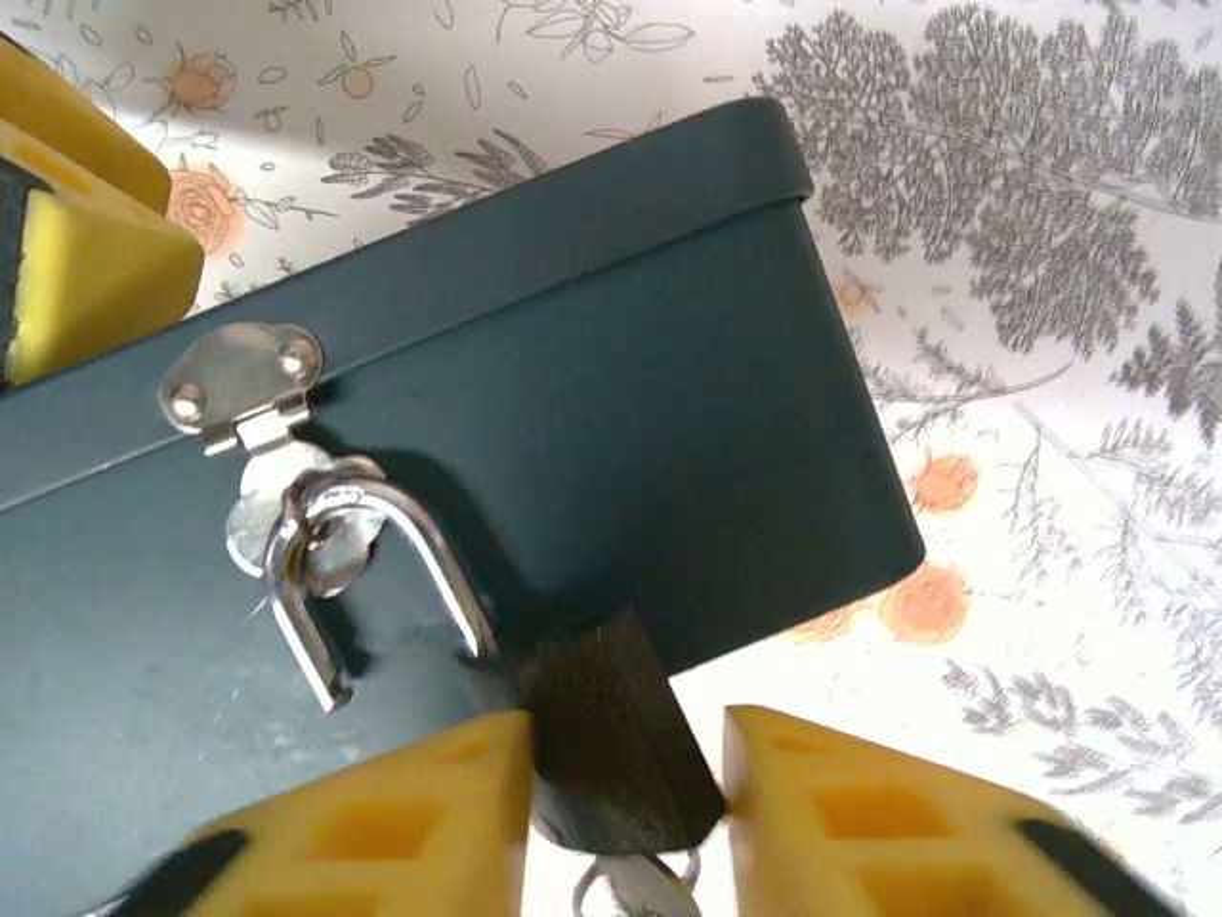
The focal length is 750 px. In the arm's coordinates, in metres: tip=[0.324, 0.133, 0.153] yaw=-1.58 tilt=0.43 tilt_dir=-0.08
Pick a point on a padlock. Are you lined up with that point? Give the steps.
Padlock: pixel (625, 784)
Where the gripper would land: (626, 742)
Gap right in the image ≈ 0.000 m
Gap up in the image ≈ -0.003 m
Image right, in the arm's axes = (cos(yaw), sin(yaw)) = (cos(-1.58), sin(-1.58)) = (-0.009, -1.000)
Image up, in the arm's axes = (-sin(yaw), cos(yaw)) = (1.000, -0.009)
Move = gap right × image right + gap up × image up = 0.000 × (-0.009, -1.000) + (-0.003) × (1.000, -0.009) = (-0.003, 0.000) m
Target = tip + move = (0.324, 0.133) + (-0.003, 0.000) = (0.321, 0.133) m
Length of the move = √((-0.003)² + 0.000²) = 0.003 m
Lined up (within 0.02 m)? 0.003 < 0.02, so yes
